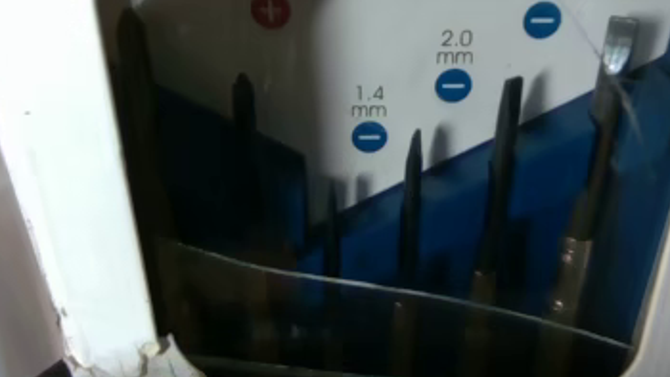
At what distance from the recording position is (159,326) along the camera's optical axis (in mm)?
69

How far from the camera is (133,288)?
6.7 cm

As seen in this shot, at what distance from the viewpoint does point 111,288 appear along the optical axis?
0.067 metres

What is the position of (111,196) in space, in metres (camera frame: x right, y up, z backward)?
(-0.022, -0.001, -0.062)

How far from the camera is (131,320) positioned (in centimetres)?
6.9

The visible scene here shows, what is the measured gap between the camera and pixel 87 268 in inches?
2.60

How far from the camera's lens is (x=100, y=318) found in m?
0.069

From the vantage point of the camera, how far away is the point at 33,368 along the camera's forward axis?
0.755 feet

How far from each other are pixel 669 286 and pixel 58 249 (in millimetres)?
62

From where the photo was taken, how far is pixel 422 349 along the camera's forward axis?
70mm

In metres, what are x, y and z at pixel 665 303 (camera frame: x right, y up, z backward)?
(0.034, -0.012, -0.062)

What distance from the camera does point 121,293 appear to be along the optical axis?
0.067 meters

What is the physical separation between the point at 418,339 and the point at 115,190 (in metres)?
0.036

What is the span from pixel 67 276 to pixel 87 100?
0.066ft

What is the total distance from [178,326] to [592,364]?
0.150ft

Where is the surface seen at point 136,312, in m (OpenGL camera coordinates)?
(-0.021, -0.013, -0.068)
